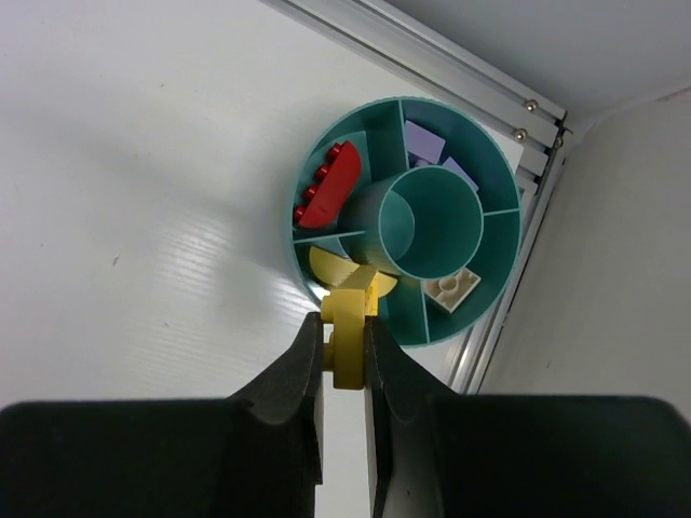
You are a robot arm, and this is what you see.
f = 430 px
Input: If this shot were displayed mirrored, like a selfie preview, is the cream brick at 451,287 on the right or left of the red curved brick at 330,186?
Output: Left
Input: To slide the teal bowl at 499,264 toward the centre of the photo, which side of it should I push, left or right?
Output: Right
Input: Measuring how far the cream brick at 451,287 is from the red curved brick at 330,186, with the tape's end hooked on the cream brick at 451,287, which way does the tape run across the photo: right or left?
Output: Left
